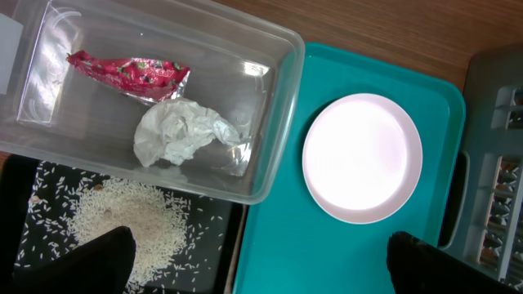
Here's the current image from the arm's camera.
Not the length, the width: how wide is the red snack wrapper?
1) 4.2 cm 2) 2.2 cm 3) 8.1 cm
1
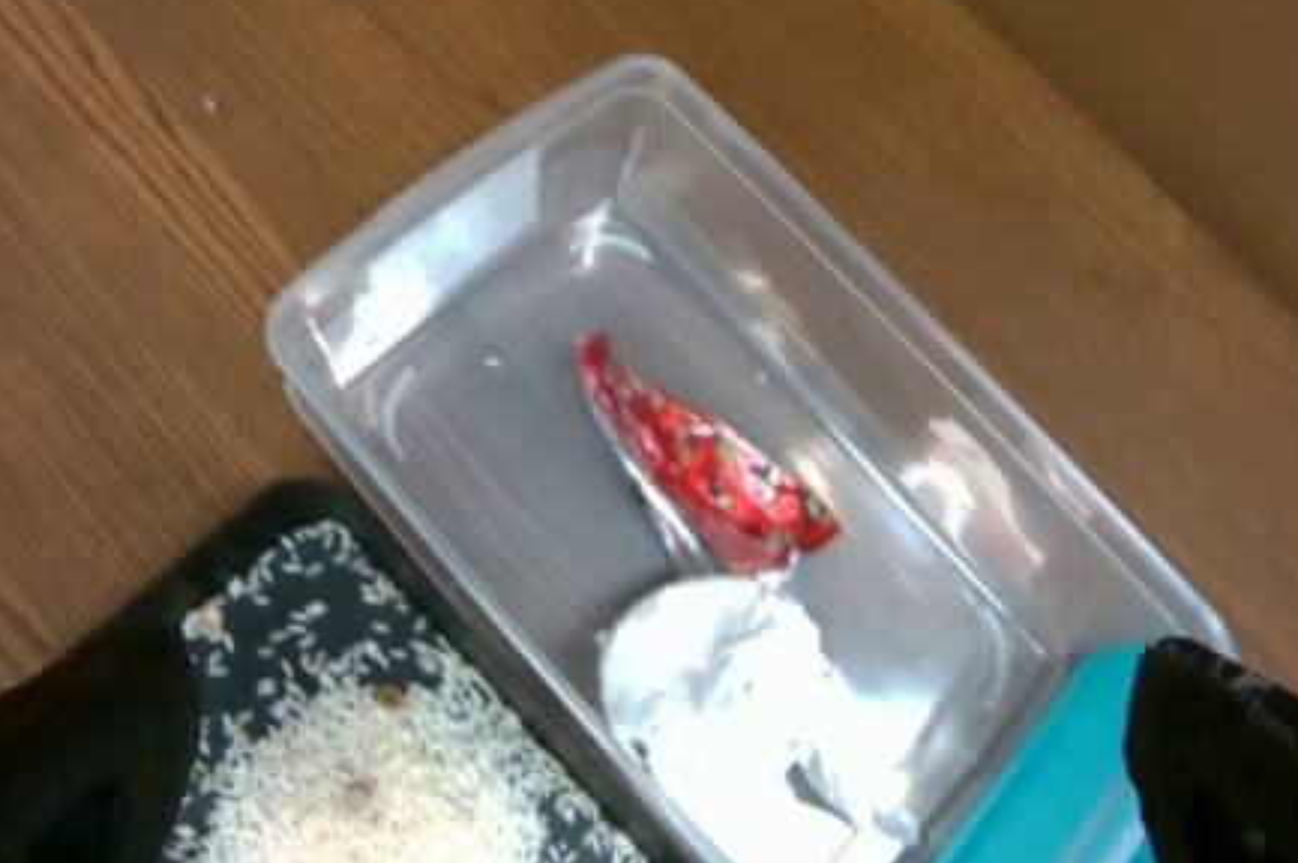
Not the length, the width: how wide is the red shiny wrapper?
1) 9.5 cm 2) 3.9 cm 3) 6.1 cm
2
